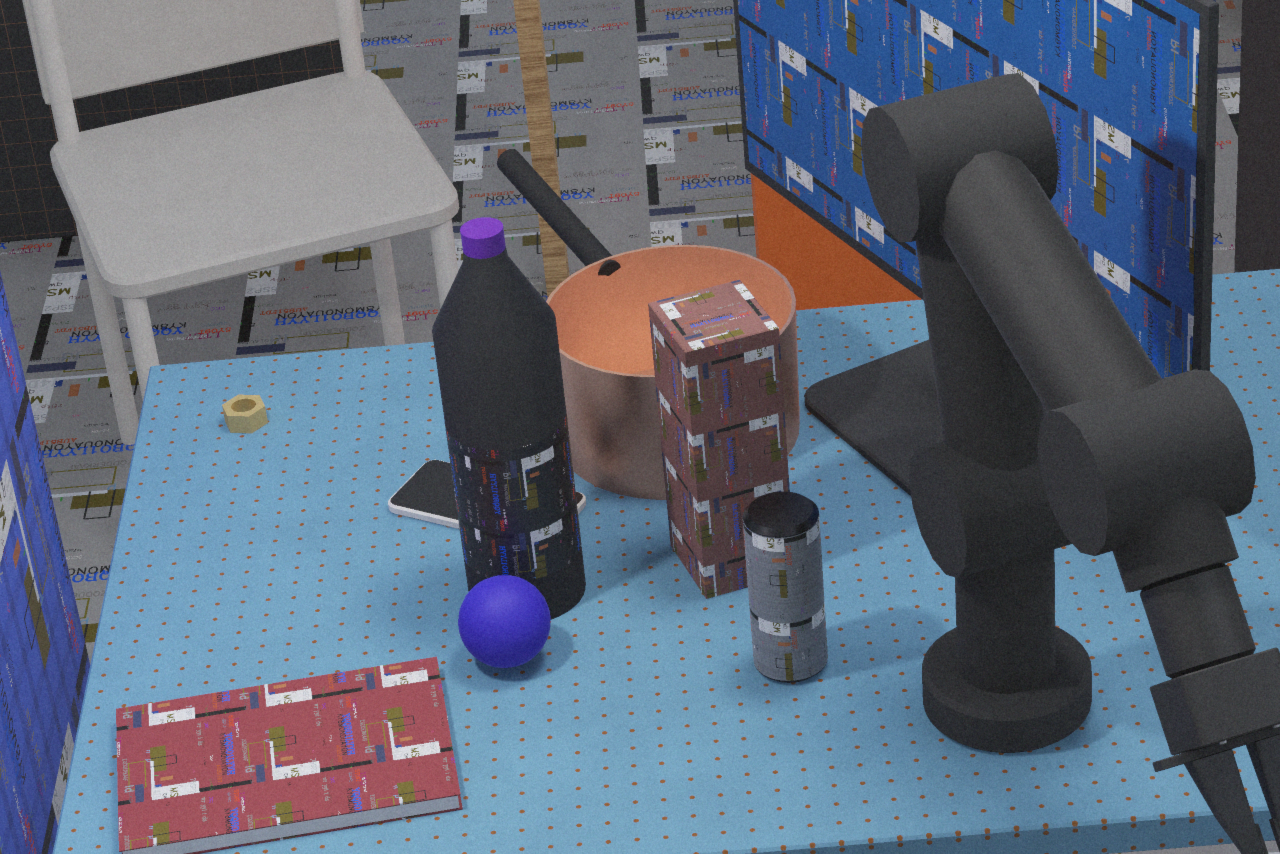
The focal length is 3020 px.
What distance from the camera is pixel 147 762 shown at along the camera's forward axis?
2.101 m

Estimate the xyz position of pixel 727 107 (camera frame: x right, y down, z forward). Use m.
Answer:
(0.139, -0.507, 4.782)

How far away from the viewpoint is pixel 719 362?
6.978 feet

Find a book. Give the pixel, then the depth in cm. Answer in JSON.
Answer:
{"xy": [285, 760], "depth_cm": 209.0}

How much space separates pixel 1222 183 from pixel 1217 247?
0.189m

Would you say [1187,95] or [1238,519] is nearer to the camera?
[1187,95]

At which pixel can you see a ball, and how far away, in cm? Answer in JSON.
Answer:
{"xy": [504, 621], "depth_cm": 213.8}

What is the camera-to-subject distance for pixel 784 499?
209.5cm

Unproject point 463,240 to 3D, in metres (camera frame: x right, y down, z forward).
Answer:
(-0.122, -0.129, 2.086)

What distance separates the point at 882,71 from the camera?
2302 mm

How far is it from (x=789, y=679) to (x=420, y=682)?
0.863ft

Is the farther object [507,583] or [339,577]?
[339,577]

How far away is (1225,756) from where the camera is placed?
174.2 centimetres

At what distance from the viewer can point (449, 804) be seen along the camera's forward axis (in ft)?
6.724

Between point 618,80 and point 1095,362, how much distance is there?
317.0 cm

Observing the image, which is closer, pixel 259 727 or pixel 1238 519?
pixel 259 727

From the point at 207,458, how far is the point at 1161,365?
80.0cm

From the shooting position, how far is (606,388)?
90.48 inches

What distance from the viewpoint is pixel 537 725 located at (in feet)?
6.961
